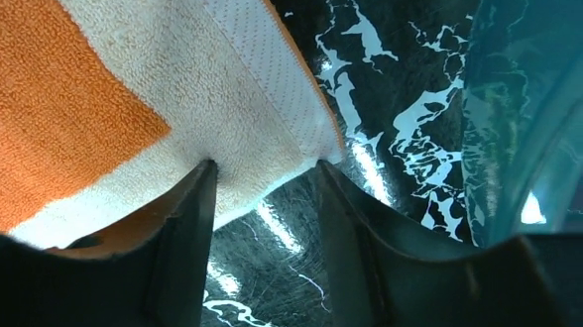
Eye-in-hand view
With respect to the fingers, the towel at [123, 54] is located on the left.
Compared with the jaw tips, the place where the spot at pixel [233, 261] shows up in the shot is lower.
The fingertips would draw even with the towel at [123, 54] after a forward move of 0.8 centimetres.
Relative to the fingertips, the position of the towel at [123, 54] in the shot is higher.
